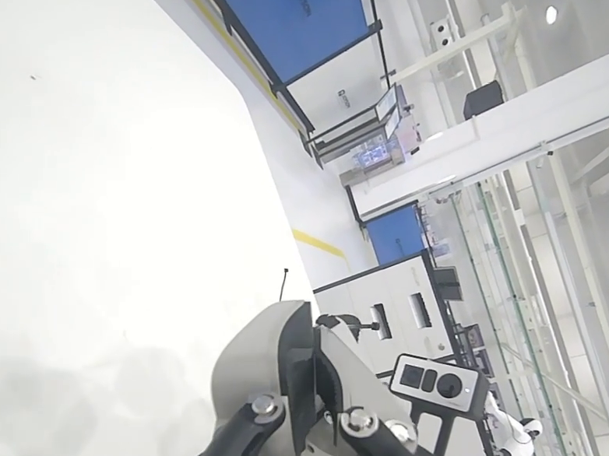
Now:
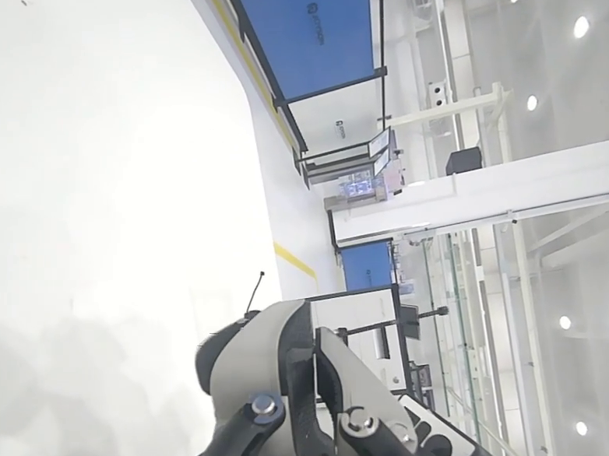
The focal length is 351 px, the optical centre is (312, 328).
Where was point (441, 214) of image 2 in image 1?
[465, 163]
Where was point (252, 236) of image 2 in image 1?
[272, 232]
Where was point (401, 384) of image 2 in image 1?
[447, 350]
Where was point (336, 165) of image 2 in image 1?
[346, 137]
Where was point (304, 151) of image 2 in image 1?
[311, 131]
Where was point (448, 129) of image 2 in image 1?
[459, 69]
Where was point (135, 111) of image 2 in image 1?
[136, 140]
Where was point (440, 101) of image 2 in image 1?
[446, 40]
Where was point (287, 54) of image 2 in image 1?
[277, 34]
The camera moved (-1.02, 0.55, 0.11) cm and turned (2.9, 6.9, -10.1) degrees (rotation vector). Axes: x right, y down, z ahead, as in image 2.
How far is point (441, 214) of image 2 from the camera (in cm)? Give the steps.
In image 1: (465, 163)
Lens distortion: small
Corrected for the turn = (465, 163) rotated by (-2.9, -6.9, 10.1) degrees = (438, 215)
Parallax in x = 438 - 441 = -3 px, too small to triangulate
Estimated depth ≈ 377.1 cm
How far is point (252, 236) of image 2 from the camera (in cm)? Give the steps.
In image 1: (272, 232)
Lens distortion: small
Corrected for the turn = (272, 232) rotated by (-2.9, -6.9, 10.1) degrees = (246, 240)
Parallax in x = 246 - 252 = -6 px, too small to triangulate
Estimated depth ≈ 52.8 cm
